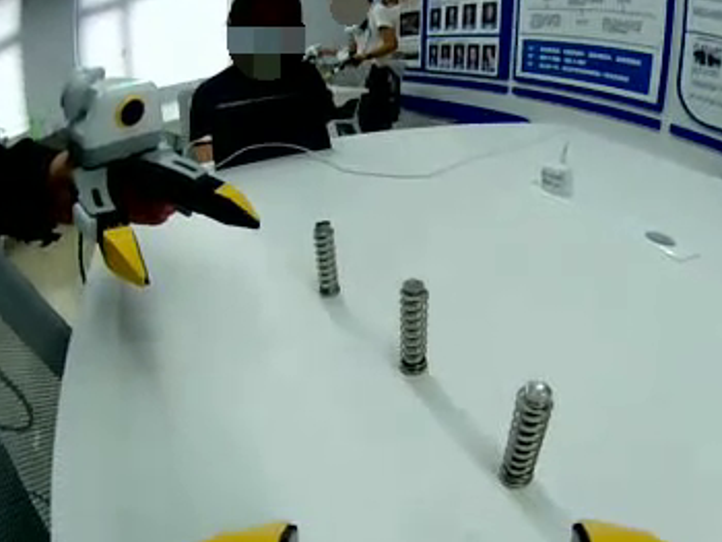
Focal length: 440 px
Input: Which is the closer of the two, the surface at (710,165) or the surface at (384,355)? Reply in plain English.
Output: the surface at (384,355)
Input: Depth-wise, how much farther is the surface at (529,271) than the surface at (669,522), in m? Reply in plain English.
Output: 0.218 metres, approximately.
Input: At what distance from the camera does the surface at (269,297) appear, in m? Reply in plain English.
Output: 0.342 metres.
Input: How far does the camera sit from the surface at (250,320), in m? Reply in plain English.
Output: Close to 0.315 metres.
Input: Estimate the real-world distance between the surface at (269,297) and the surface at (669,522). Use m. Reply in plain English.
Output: roughly 0.310 metres
